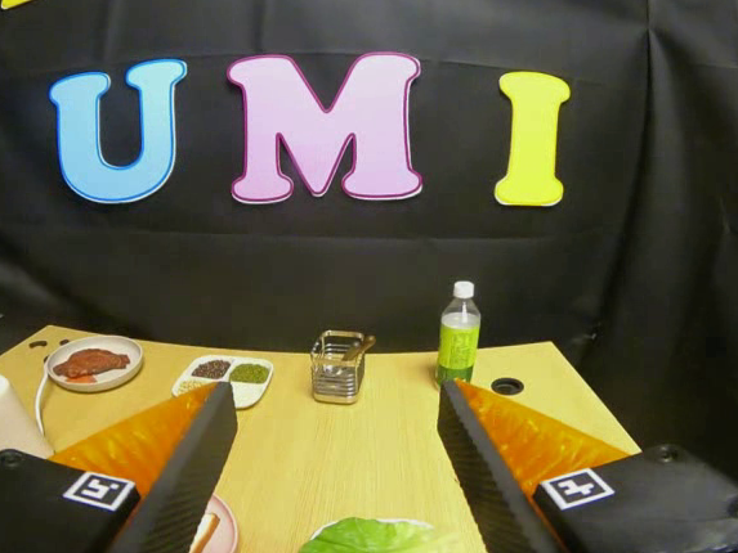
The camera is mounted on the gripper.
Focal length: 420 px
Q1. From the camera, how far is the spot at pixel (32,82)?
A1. About 0.65 m

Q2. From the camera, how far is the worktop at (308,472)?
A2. About 0.51 m

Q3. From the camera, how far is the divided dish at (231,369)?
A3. About 0.73 m

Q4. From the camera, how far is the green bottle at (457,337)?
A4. About 0.63 m

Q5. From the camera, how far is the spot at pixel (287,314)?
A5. About 0.87 m

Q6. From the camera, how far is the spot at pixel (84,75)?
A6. About 0.66 m

